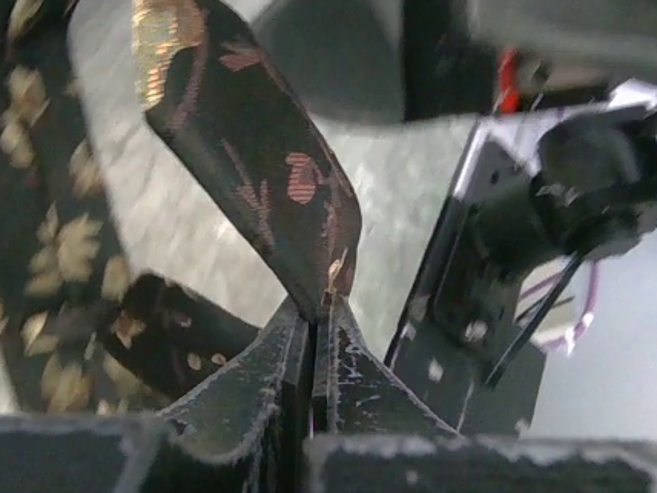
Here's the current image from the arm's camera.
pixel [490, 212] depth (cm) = 48.2
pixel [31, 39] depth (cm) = 34.2
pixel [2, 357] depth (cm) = 29.2
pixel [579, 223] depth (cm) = 40.0
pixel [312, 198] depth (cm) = 12.4
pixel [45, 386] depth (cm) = 29.5
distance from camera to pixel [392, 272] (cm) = 44.8
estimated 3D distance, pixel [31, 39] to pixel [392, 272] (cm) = 25.6
